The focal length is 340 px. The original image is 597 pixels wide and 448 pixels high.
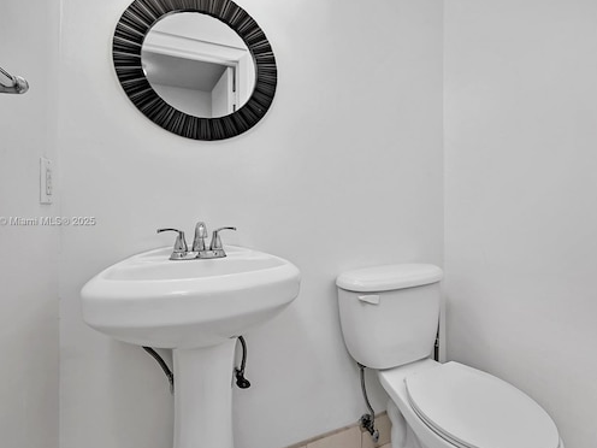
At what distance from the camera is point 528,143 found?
1.20m

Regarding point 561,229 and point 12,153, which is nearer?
point 12,153

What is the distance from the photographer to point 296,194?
1.27 metres

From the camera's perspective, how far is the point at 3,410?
2.30ft

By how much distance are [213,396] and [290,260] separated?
0.52m

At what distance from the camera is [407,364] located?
1.28 metres

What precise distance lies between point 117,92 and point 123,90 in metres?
0.02

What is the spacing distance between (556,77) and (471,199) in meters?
0.53

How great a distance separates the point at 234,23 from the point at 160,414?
1307 mm

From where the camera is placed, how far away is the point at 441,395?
1.03 metres

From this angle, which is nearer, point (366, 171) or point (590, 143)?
point (590, 143)

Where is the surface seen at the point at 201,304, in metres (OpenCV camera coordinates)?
(-0.18, 0.15, 0.65)

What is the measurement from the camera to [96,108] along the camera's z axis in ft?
3.44

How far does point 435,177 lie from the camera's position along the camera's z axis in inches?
60.5

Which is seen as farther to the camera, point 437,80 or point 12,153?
point 437,80

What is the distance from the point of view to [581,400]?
3.44ft

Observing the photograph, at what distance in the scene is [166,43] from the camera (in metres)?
1.11

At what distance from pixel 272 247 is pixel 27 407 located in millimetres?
742

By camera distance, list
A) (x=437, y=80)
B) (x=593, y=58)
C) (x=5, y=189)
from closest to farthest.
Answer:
1. (x=5, y=189)
2. (x=593, y=58)
3. (x=437, y=80)

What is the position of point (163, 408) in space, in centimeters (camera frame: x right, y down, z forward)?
(-43, 59, 113)

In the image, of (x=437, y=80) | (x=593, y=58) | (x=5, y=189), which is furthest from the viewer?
(x=437, y=80)

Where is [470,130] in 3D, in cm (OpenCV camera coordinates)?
(76, -41, 142)

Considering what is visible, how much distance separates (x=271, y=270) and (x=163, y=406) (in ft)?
2.29
